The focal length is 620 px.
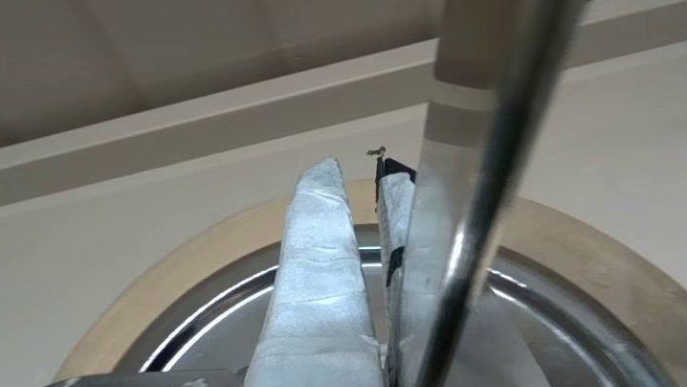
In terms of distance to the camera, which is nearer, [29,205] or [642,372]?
[642,372]

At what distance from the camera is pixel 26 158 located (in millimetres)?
285

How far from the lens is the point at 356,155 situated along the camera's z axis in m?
0.304

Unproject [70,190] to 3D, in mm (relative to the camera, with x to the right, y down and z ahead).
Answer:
(-141, -2, 311)

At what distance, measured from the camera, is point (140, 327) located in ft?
0.873

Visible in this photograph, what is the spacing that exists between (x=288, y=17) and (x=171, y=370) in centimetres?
16.3

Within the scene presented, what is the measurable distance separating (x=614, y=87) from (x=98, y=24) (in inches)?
9.54

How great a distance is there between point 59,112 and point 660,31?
0.978ft

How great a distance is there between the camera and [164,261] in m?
0.281

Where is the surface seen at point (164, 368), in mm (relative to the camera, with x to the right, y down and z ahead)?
(-75, 73, 254)

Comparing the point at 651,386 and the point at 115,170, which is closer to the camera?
the point at 651,386

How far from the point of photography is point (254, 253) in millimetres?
276

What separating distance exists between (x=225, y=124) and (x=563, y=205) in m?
0.159

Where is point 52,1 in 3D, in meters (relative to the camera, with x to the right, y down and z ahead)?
(-0.121, -0.079, 0.251)

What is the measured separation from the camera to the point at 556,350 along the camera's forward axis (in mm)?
239

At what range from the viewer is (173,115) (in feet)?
0.954

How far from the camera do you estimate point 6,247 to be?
300 millimetres

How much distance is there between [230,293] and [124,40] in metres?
0.123

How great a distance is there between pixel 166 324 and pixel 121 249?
53 mm

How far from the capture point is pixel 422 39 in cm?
31.3
